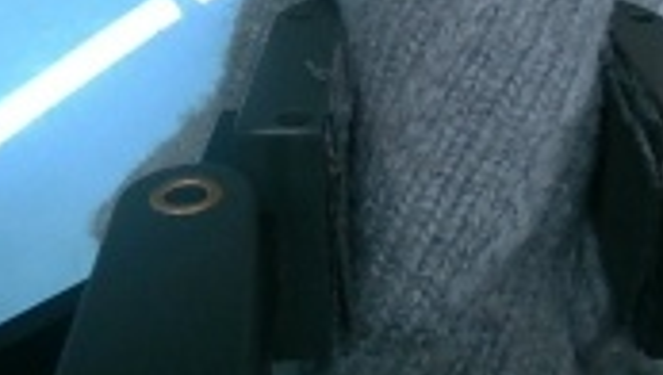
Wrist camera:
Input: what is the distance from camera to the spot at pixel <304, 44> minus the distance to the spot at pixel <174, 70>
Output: -10.1 centimeters
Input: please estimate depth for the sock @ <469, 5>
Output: 8.7 centimeters
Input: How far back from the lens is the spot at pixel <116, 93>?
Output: 19.6 centimeters
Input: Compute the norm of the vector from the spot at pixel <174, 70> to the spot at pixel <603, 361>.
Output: 13.2 centimeters
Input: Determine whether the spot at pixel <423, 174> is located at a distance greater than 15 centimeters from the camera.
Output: no
